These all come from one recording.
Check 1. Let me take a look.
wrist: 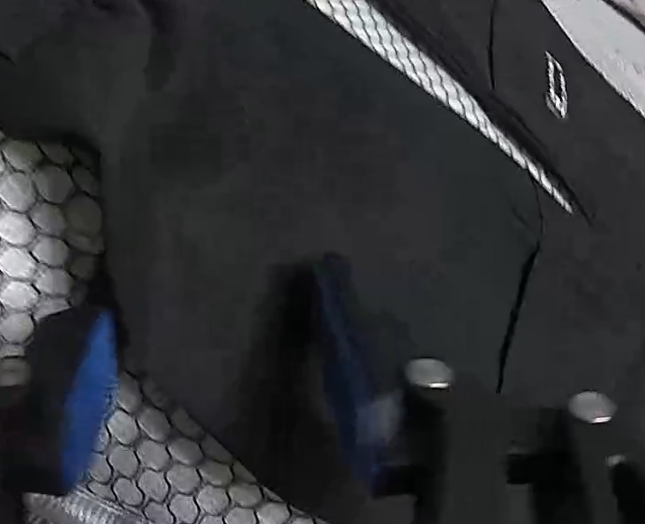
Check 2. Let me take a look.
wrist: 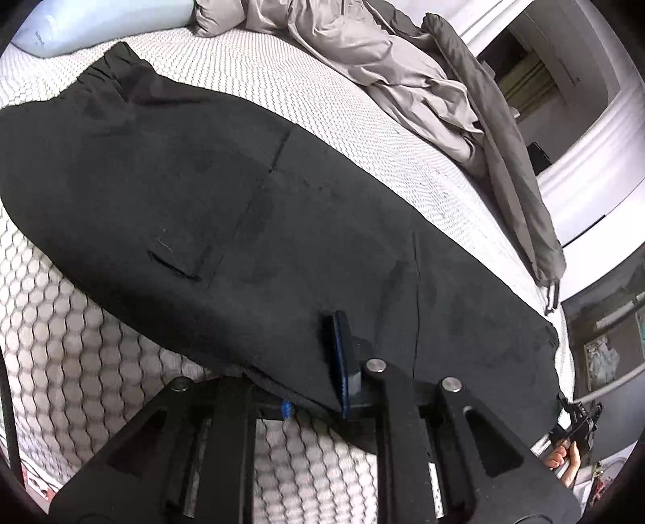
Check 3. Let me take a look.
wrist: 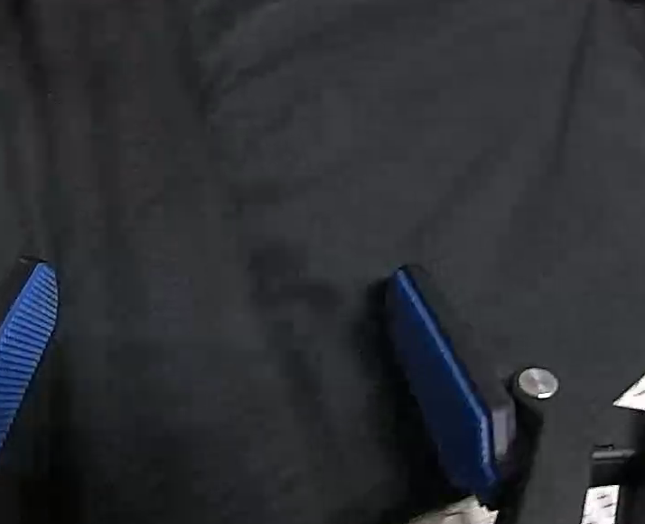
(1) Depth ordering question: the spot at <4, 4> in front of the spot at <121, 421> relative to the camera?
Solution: nope
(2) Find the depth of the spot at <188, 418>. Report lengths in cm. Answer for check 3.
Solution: 11.1 centimetres
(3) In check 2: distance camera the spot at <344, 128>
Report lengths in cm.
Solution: 31.7 centimetres
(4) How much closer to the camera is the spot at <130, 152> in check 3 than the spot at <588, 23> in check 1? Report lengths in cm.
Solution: 40.1 centimetres
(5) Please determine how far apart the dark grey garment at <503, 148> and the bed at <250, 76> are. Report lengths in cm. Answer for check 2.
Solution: 66.2 centimetres
